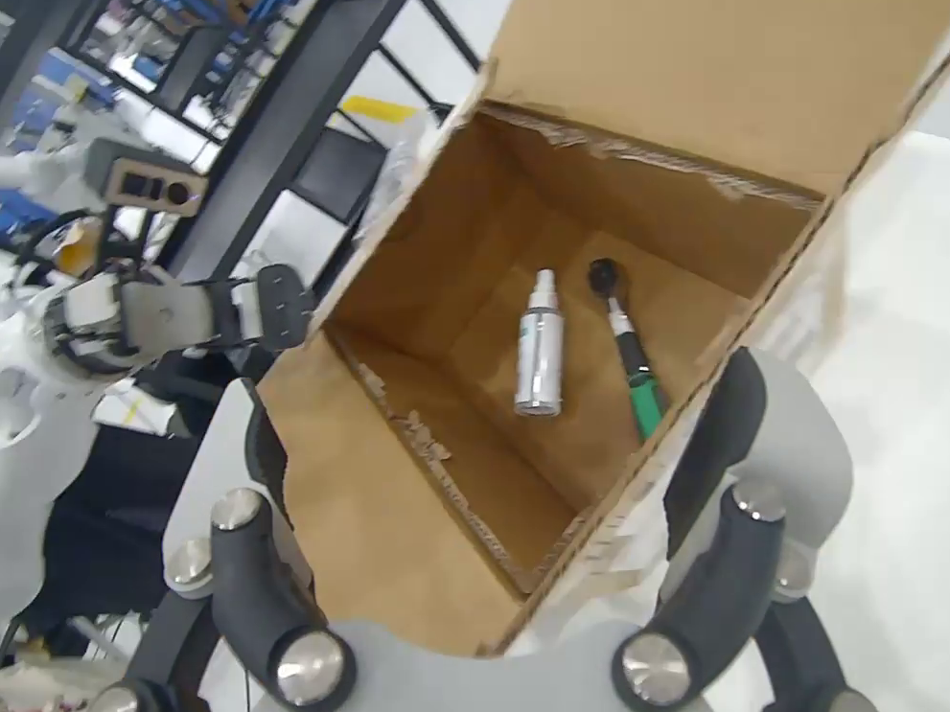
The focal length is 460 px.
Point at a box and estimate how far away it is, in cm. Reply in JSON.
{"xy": [675, 109], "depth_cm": 25.4}
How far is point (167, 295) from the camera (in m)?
0.292
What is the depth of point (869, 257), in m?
0.318
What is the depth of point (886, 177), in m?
0.327
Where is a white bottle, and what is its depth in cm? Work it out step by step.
Location: (539, 390)
Edges: (537, 415), (541, 270)
Size in pixels = sqrt((541 - 537)**2 + (415 - 270)**2) = 145 px
True size ~ 13.4 cm
Depth = focal length * true size / size in pixels = 460 * 13.4 / 145 = 42.5 cm
